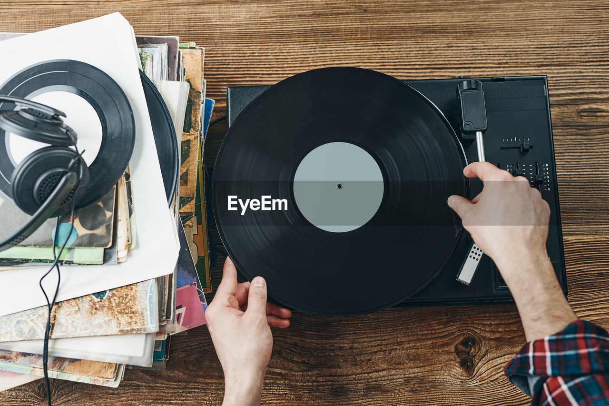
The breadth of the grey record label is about 0.11m.
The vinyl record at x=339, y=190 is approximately 0.30m in width.
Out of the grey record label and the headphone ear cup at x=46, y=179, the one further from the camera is the grey record label.
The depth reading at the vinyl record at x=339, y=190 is 0.52m.
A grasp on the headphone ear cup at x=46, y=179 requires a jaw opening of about 0.08m.
